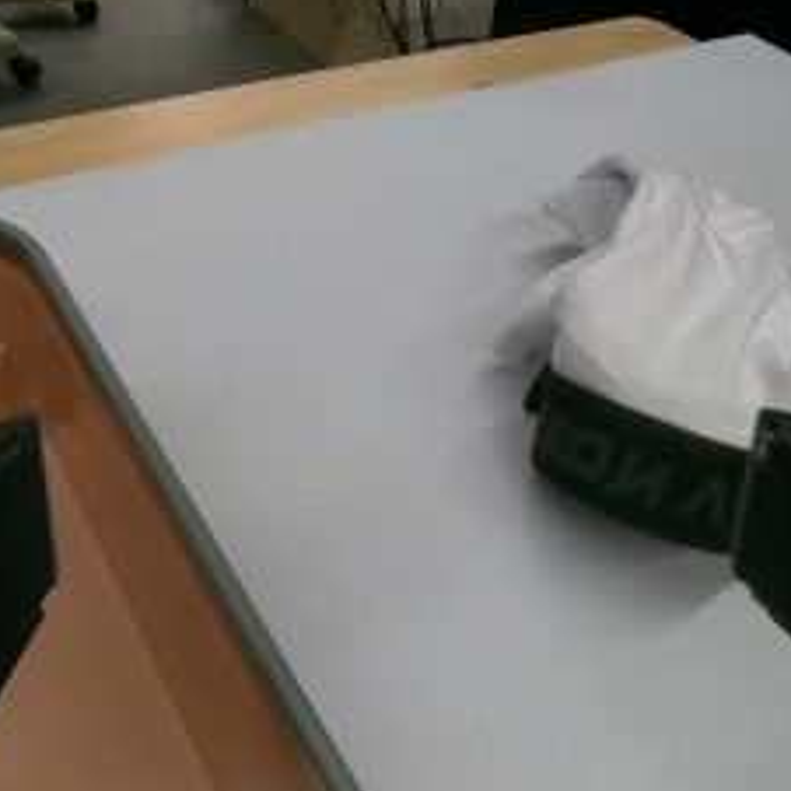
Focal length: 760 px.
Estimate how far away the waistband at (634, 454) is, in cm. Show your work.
Physical size ≈ 3.5 cm
Edge pixels: (608, 517), (651, 417)
Apparent size = √((651 - 608)² + (517 - 417)²) = 109 px
Depth = focal length · physical size / apparent size = 760 · 3.5 / 109 = 24.4 cm
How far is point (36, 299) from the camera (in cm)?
22.6
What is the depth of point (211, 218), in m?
0.391
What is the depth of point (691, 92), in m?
0.543
